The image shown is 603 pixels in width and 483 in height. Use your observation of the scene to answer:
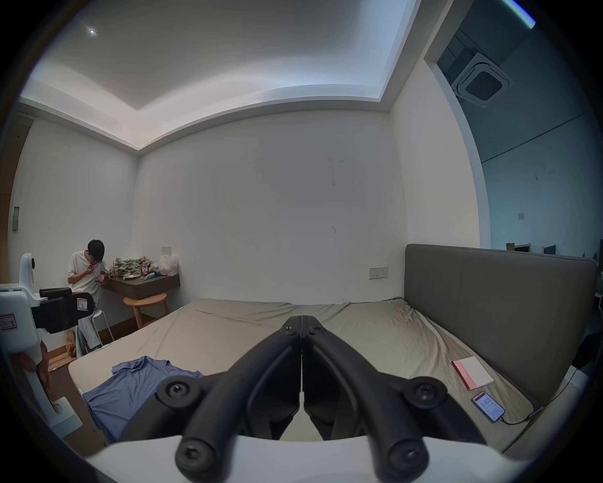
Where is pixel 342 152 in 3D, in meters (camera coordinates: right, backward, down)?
(0.371, -1.465, -0.818)

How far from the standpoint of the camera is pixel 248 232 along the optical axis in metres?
1.553

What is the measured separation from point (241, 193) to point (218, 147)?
623mm

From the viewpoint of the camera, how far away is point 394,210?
4.723 ft

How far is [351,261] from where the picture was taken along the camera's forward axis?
148.0 cm

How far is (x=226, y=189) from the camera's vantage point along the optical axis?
156.9cm

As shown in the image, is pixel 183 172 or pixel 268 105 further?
pixel 183 172

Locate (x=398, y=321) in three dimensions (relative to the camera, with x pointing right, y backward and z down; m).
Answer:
(0.663, -1.033, 0.541)

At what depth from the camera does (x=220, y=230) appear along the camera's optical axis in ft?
5.180

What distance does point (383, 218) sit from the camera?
4.755ft

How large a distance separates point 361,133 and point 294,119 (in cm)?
66.9

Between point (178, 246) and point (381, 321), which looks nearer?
point (381, 321)

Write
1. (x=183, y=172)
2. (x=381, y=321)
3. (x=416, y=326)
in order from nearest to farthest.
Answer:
(x=416, y=326) → (x=381, y=321) → (x=183, y=172)

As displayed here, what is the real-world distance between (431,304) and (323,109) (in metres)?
1.949

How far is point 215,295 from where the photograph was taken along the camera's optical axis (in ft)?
5.248

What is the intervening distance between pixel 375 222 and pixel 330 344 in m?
1.531

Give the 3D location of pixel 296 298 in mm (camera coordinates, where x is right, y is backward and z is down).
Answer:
(-47, -1526, 500)

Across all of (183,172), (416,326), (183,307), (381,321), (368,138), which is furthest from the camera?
(183,172)

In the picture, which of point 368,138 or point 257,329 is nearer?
point 257,329

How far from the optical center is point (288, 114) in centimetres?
150.7

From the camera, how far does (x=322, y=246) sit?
1499mm

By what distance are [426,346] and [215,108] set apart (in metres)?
2.704

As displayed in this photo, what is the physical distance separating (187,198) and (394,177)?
6.814 ft
